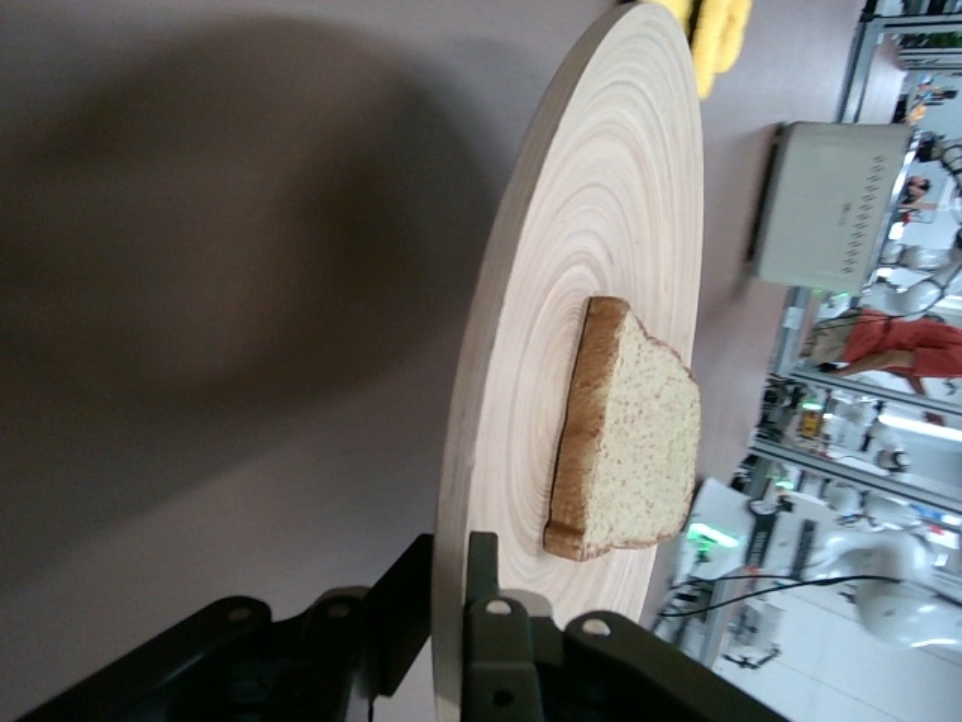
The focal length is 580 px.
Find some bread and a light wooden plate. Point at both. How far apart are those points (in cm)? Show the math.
Bread: at (633, 421), depth ≈ 25.6 cm
Light wooden plate: at (598, 217), depth ≈ 22.7 cm
Gap across the image ≈ 8.5 cm
Depth gap = 25.6 - 22.7 = 2.9 cm
Total distance = √(gap across the image² + depth gap²) = √(8.5² + 2.9²) = 9.0 cm
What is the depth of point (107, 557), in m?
0.180
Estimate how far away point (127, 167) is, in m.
0.157
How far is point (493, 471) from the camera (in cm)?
19.4
